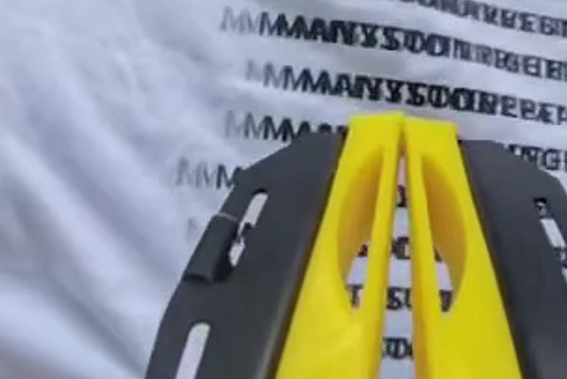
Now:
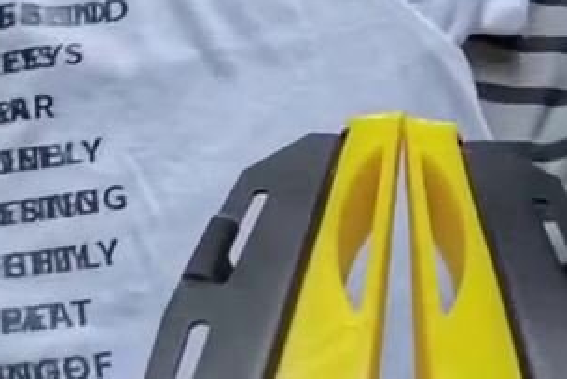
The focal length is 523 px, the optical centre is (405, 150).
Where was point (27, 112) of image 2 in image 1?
out of view
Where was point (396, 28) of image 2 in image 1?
out of view
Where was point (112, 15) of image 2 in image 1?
out of view
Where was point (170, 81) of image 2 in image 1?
out of view
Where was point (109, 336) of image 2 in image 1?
out of view
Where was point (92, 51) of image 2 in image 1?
out of view
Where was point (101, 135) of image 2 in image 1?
out of view
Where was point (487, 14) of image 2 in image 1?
out of view
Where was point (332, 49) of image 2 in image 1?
out of view
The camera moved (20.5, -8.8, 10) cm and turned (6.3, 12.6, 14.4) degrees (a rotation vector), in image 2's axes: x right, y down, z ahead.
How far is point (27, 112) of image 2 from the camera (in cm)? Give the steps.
Same point in image 1: out of view, so can't triangulate
Depth: about 25.1 cm
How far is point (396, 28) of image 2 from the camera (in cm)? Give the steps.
Same point in image 1: out of view, so can't triangulate
Depth: about 29.8 cm
